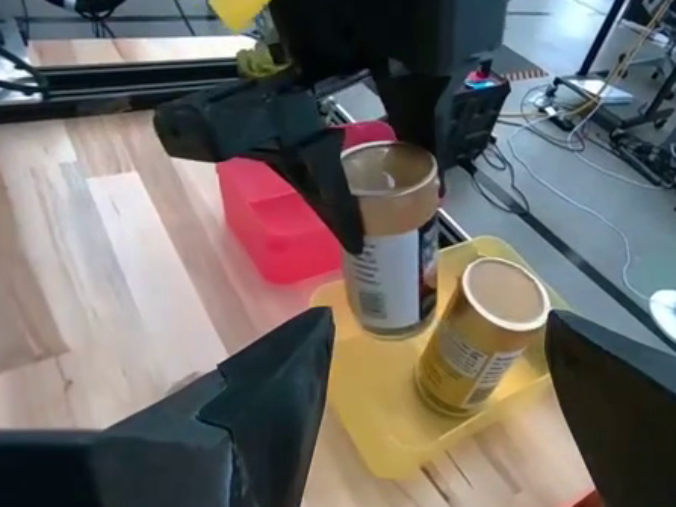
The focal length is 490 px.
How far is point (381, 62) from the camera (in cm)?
23.7
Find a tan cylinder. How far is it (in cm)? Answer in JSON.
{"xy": [495, 317], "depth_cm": 29.4}
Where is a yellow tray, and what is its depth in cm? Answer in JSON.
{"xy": [400, 435], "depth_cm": 34.4}
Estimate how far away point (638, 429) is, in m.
0.071
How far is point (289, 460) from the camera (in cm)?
7.9
